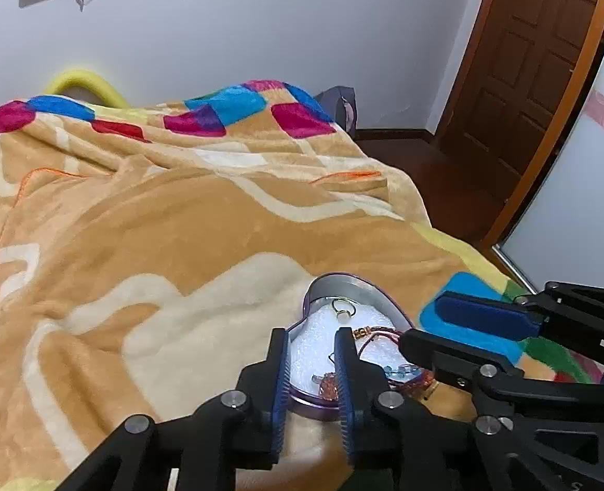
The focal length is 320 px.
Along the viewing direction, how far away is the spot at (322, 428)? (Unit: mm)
171 mm.

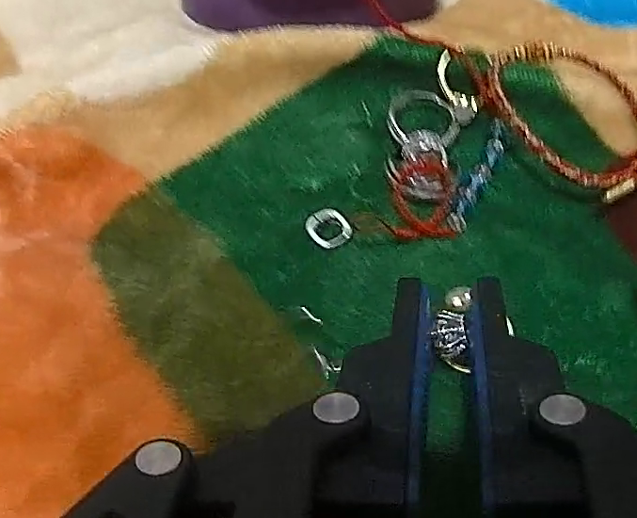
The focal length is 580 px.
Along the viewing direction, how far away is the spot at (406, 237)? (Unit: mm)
152 mm.

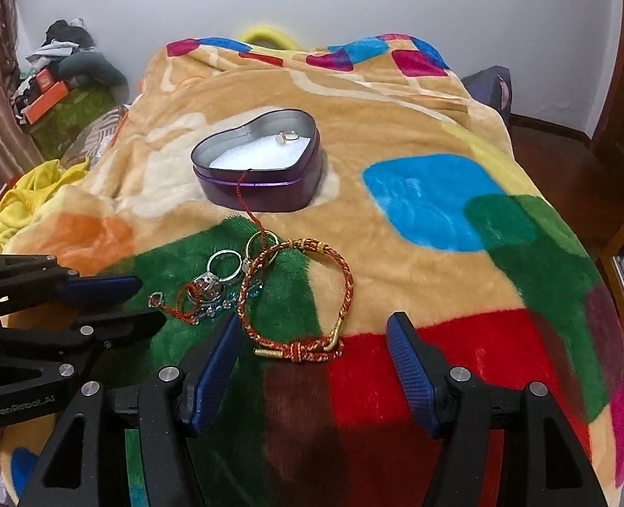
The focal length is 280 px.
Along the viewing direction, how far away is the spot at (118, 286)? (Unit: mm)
148 mm.

